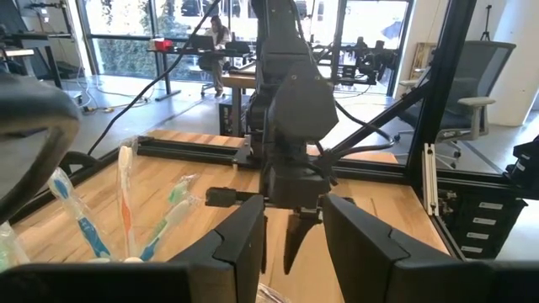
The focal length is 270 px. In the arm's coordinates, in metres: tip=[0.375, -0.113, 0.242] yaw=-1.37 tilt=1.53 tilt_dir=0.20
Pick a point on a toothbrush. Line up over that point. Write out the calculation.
Toothbrush: at (61, 185)
Going straight down, the gripper lands: below the image
Offset right in the image ≈ -0.199 m
Offset up in the image ≈ 0.122 m
Image right, in the arm's axes = (cos(yaw), sin(yaw)) = (cos(-1.37), sin(-1.37)) = (0.199, -0.980)
Image up, in the arm's axes = (-sin(yaw), cos(yaw)) = (0.980, 0.199)
Move = offset right × image right + offset up × image up = -0.199 × (0.199, -0.980) + 0.122 × (0.980, 0.199) = (0.080, 0.219) m
New position = tip + move = (0.375, -0.113) + (0.080, 0.219) = (0.455, 0.106) m
Length of the move = √(0.080² + 0.219²) = 0.233 m
Lined up before moving (within 0.02 m)? 0.233 ≥ 0.02, so no
